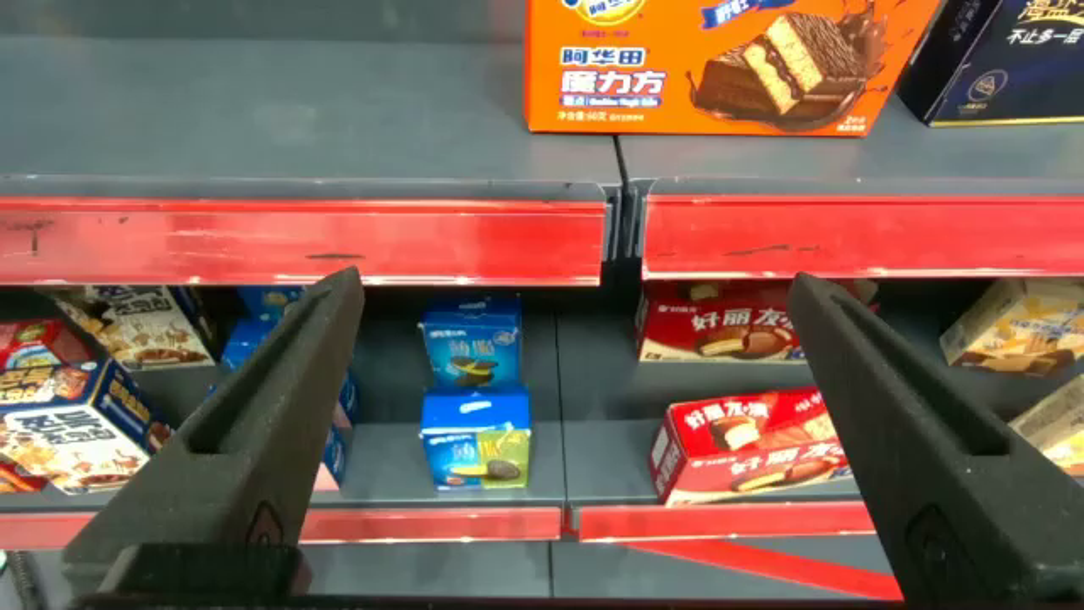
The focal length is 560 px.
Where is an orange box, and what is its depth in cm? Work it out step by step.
Pixel: (646, 66)
Edge pixels: (527, 68), (901, 68)
Size in pixels = 901 − 527 = 374 px
Physical size ≈ 17.4 cm
Distance = focal length × physical size ÷ size in pixels = 560 × 17.4 ÷ 374 = 26.1 cm
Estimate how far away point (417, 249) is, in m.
0.261
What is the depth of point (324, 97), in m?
0.301
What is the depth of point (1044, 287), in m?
0.573
